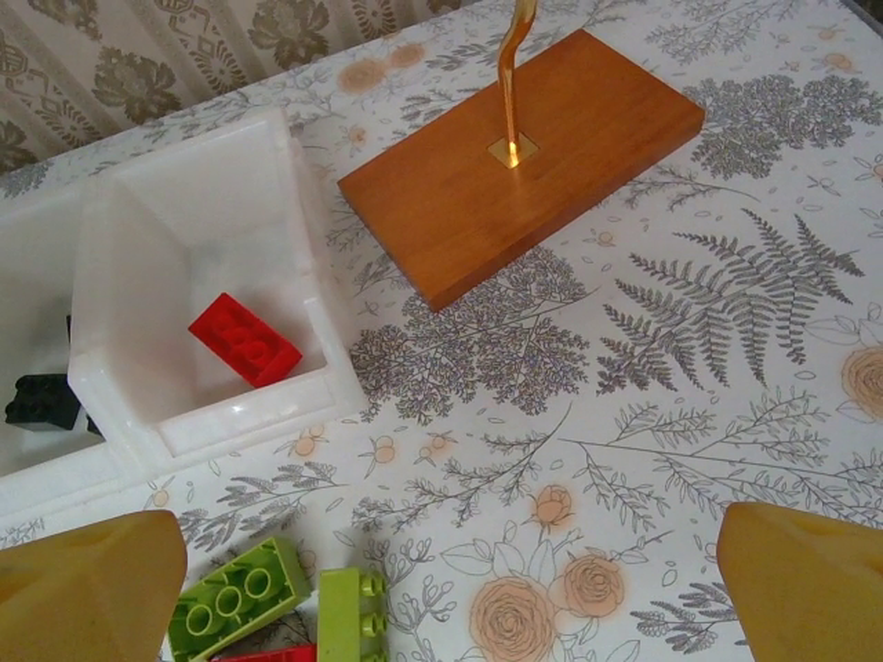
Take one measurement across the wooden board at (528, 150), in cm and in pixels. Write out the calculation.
Physical span: about 21.1 cm
Opposite edges: (385, 248), (645, 71)
Apparent span = sqrt((645 - 385)^2 + (248 - 71)^2) = 315 px
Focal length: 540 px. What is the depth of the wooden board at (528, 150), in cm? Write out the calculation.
Depth = focal length * physical span / apparent span = 540 * 21.1 / 315 = 36.2 cm
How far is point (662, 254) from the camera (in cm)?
31.6
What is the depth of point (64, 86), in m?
0.439
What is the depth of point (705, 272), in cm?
30.6
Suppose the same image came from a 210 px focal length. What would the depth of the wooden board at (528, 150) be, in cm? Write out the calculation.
Depth = focal length * physical span / apparent span = 210 * 21.1 / 315 = 14.1 cm
